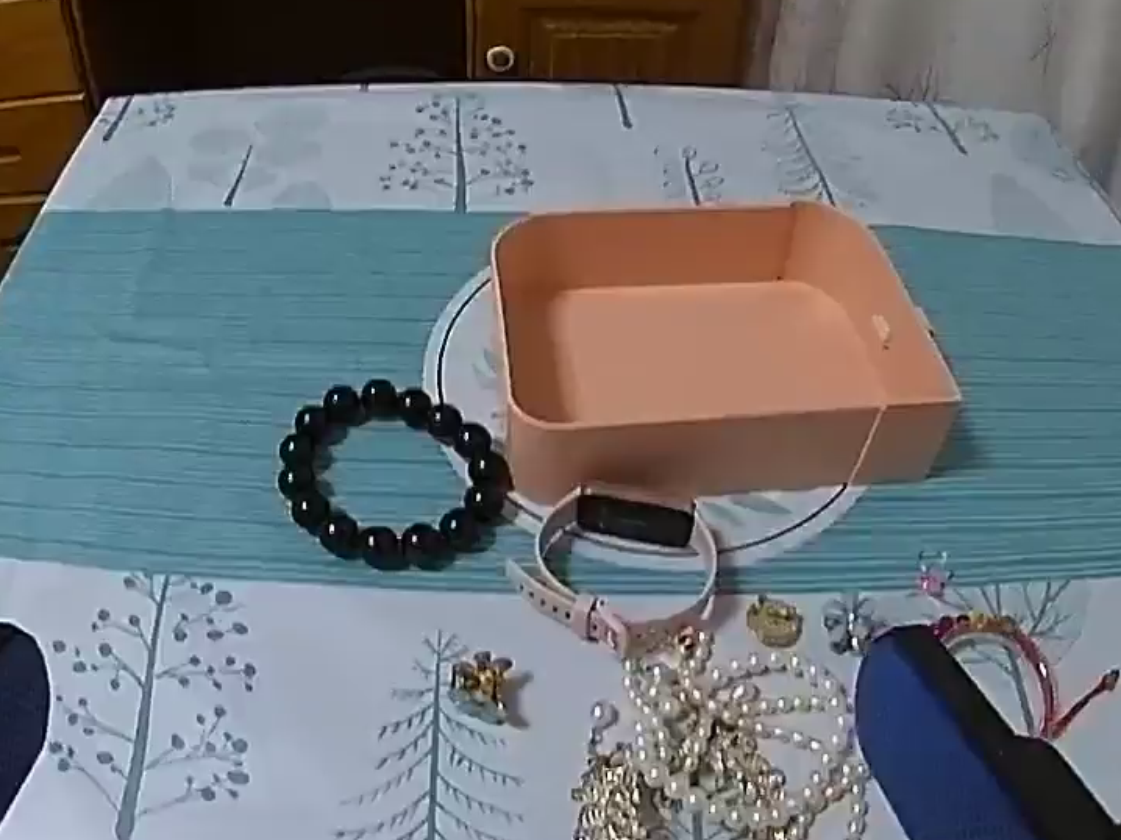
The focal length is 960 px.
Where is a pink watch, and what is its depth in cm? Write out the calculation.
Pixel: (589, 511)
Edges: (548, 512), (702, 614)
Apparent size = √((702 - 548)² + (614 - 512)²) = 185 px
Physical size ≈ 6.8 cm
Depth = focal length × physical size / apparent size = 960 × 6.8 / 185 = 35.3 cm
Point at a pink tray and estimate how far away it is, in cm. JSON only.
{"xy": [754, 348], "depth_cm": 41.9}
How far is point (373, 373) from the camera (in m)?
0.417
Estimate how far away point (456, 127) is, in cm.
56.4
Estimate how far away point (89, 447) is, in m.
0.391
